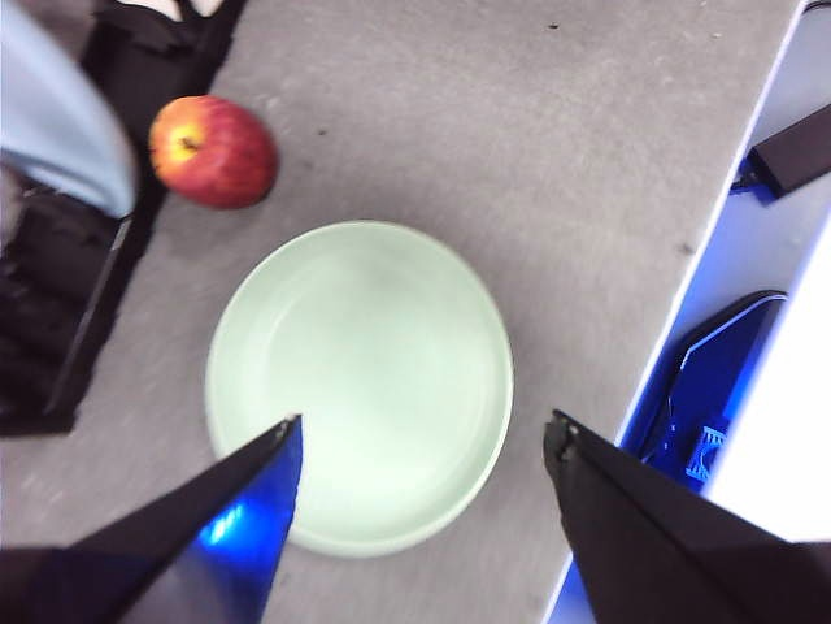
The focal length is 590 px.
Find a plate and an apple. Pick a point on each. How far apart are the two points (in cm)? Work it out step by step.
Plate: at (365, 330), depth ≈ 38.1 cm
Apple: at (212, 150), depth ≈ 35.8 cm
Gap across the image ≈ 14.2 cm
Depth gap = 38.1 - 35.8 = 2.3 cm
Distance = √(gap across the image² + depth gap²) = √(14.2² + 2.3²) = 14.4 cm
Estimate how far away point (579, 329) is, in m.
0.346
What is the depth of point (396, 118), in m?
0.394
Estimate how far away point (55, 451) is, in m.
0.450
